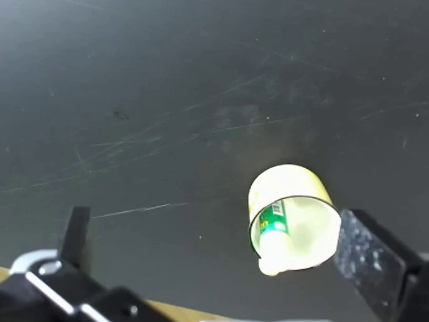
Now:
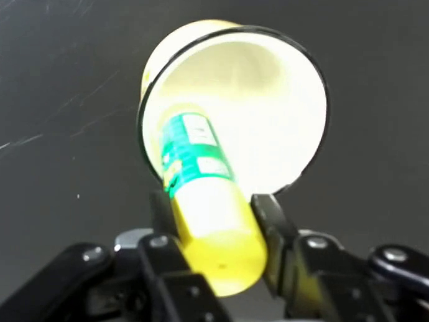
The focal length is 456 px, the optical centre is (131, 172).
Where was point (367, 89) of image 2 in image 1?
[380, 211]
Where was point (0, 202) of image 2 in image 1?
[157, 232]
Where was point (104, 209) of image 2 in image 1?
[214, 246]
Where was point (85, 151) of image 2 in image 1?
[211, 214]
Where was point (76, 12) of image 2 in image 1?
[222, 148]
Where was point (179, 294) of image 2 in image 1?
on the gripper
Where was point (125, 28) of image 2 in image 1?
[247, 159]
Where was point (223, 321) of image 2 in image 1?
on the gripper
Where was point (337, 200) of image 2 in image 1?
hidden
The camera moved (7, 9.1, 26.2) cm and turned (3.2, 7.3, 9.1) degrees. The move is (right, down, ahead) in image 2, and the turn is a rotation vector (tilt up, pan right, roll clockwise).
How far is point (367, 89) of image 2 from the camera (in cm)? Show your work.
Same point in image 1: (380, 211)
Lens distortion: small
Corrected for the turn = (380, 211) rotated by (-3.2, -7.3, -9.1) degrees = (315, 200)
Shift in y = 200 − 89 = 111 px
Pixels from centre = 200 − 172 = 28 px
Depth = (focal length × move down − pixels from centre × move ahead) / shift = (456 × 9.1 − 28 × 26.2) / 111 = (4149.6 − 733.6) / 111 = 3416 / 111 = 30.8 cm
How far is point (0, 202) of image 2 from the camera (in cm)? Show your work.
Same point in image 1: (157, 232)
Lens distortion: small
Corrected for the turn = (157, 232) rotated by (-3.2, -7.3, -9.1) degrees = (110, 258)
Shift in x = 110 − 0 = 110 px
Pixels from centre = 110 − 131 = -21 px
Depth = (focal length × move right − pixels from centre × move ahead) / shift = (456 × 7 − (-21) × 26.2) / 110 = (3192 − (-550.2)) / 110 = 3742.2 / 110 = 34.0 cm
